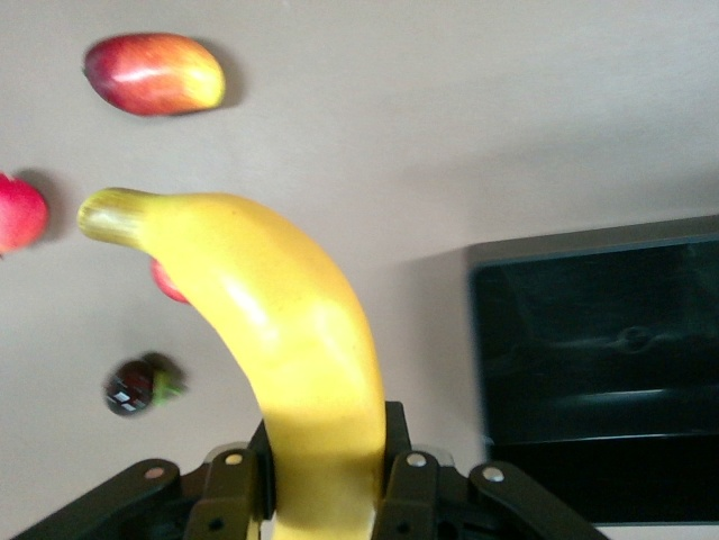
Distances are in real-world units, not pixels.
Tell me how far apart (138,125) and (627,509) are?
568 millimetres

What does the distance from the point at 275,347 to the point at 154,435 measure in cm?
51.0

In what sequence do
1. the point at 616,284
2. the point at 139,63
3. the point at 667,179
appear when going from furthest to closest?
the point at 616,284
the point at 667,179
the point at 139,63

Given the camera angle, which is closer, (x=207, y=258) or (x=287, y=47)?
(x=207, y=258)

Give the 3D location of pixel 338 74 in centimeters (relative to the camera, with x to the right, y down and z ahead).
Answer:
(-2.2, -17.8, 38.7)

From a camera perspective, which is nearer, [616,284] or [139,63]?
[139,63]

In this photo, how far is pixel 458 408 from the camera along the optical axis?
463 mm

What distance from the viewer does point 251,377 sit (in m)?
0.115

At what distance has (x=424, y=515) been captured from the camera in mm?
88

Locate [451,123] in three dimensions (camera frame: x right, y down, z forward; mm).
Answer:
(78, -135, 386)

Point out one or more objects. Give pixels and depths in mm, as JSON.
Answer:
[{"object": "banana", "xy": [293, 370], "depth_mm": 109}]

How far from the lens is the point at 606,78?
36.1 cm

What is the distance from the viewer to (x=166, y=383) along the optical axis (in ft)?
1.571

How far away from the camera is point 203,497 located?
0.096 meters

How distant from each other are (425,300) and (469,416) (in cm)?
13.9

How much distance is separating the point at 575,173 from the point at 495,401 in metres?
0.237

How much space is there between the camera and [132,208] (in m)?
0.124

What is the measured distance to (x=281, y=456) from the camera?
0.121 meters
